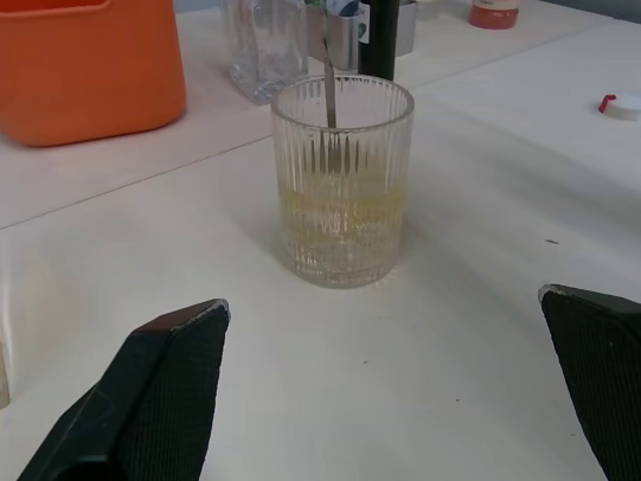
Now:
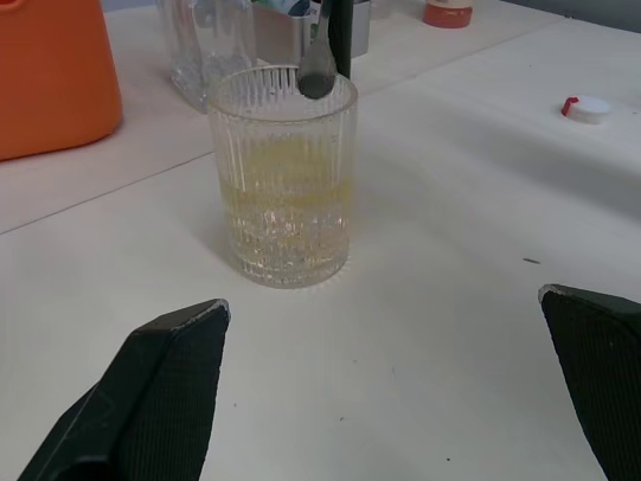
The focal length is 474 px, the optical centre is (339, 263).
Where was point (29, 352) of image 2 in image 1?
[106, 298]
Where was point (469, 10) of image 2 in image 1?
[515, 11]
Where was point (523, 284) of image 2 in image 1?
[543, 263]
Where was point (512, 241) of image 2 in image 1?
[537, 225]
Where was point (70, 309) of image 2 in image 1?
[139, 266]
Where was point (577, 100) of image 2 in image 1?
[615, 97]
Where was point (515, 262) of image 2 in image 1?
[538, 244]
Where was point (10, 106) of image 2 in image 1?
[93, 94]
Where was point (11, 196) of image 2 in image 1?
[90, 172]
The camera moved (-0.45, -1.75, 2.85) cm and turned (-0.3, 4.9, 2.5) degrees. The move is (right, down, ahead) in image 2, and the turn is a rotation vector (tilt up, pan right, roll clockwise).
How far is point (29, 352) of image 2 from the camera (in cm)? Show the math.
In image 1: (106, 298)
Lens distortion: small
Corrected for the turn = (106, 298) rotated by (0.3, -4.9, -2.5) degrees = (55, 309)
Disparity in y = 309 − 352 = -43 px
Pixels from centre = 309 − 263 = 46 px
Depth = (focal length × move down − pixels from centre × move ahead) ÷ disparity = (474 × (-1.75) − 46 × 2.85) ÷ (-43) = (-829.5 − 131.1) ÷ (-43) = -960.6 ÷ (-43) = 22.3 cm
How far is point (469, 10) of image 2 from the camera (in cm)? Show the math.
In image 1: (515, 11)
Lens distortion: small
Corrected for the turn = (515, 11) rotated by (0.3, -4.9, -2.5) degrees = (460, 8)
Disparity in x = 460 − 469 = -9 px, too small to triangulate
Depth by eye ≈ 59.9 cm
